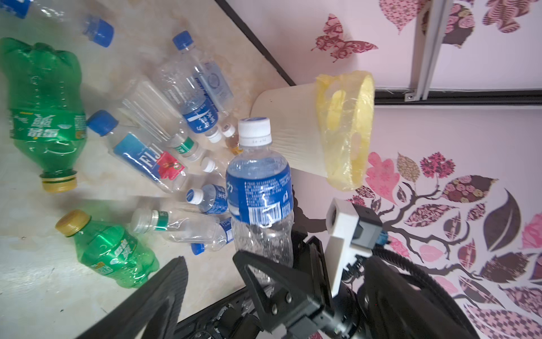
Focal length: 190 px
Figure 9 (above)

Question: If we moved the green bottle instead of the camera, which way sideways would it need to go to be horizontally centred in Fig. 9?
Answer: right

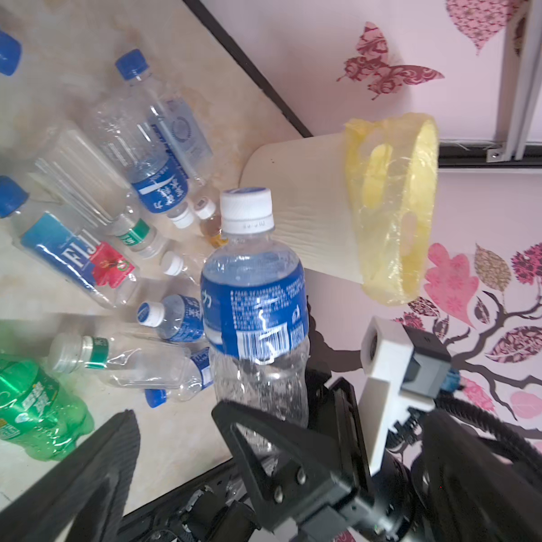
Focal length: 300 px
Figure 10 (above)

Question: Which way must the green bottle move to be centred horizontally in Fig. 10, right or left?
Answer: right

